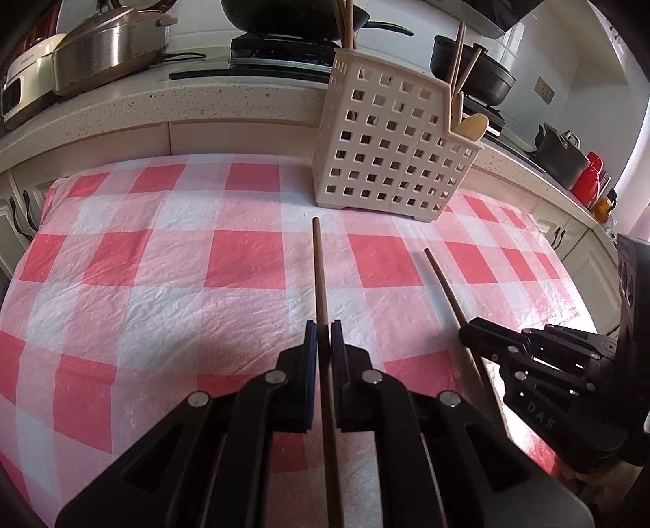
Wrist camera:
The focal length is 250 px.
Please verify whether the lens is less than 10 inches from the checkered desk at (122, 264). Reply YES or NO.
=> YES
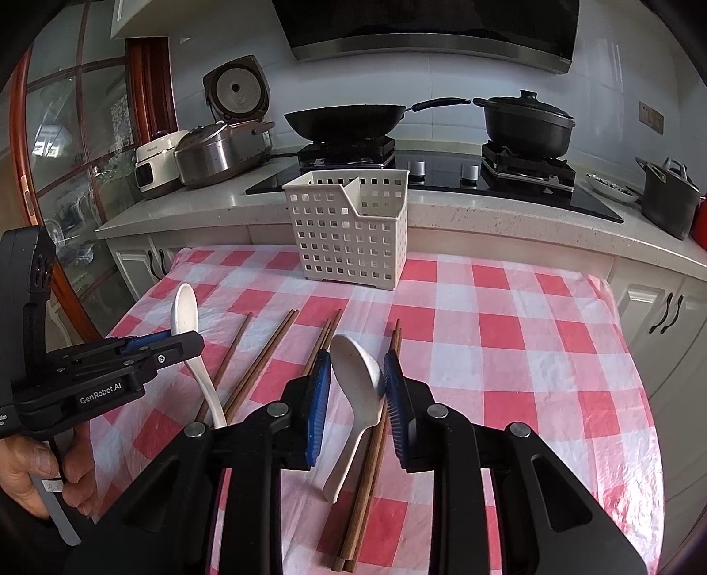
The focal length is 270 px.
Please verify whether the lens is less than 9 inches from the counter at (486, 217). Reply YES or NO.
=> NO
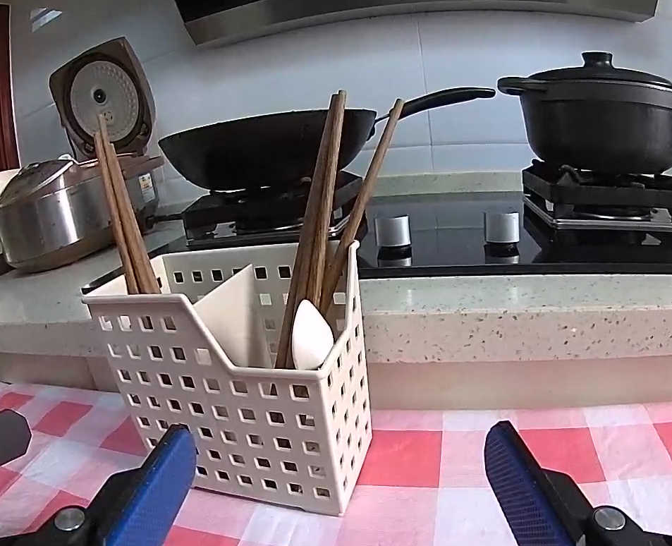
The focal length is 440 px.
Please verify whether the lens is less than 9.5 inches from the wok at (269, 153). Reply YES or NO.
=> NO
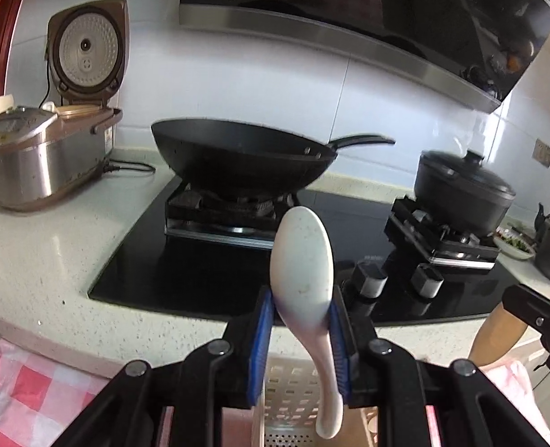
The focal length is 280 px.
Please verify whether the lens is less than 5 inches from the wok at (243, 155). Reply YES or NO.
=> NO
